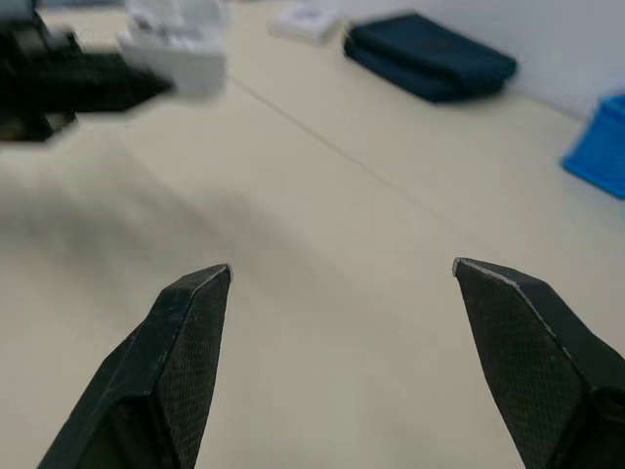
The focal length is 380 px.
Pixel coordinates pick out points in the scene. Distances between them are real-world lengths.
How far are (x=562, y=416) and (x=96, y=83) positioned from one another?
0.222 metres

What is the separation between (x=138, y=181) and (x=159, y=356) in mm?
276

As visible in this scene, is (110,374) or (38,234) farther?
(38,234)

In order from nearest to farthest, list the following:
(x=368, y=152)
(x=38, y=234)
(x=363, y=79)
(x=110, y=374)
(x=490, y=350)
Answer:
(x=110, y=374)
(x=490, y=350)
(x=38, y=234)
(x=368, y=152)
(x=363, y=79)

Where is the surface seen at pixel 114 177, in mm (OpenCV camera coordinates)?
(-161, -48, 301)

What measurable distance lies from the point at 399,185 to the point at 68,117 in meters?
0.266

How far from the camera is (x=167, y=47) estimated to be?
17.9cm

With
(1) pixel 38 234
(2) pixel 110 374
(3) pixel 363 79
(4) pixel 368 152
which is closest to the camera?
(2) pixel 110 374

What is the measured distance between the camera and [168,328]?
6.6cm

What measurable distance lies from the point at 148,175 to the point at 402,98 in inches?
14.06

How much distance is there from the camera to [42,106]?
0.194 metres

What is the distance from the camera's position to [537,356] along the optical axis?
66 mm

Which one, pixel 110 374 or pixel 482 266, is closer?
pixel 110 374

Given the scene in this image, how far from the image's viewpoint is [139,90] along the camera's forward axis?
0.191 m

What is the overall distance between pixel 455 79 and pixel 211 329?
0.533 meters

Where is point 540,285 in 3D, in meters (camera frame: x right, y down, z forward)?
(0.044, 0.010, 0.074)

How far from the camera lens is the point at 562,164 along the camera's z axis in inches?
17.17

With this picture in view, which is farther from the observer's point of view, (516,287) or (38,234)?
(38,234)

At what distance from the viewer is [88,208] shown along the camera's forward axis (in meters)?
0.273

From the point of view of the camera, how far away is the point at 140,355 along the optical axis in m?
0.062

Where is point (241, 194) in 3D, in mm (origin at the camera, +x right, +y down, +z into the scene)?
(-60, -35, 312)

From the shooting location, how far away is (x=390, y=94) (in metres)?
0.517
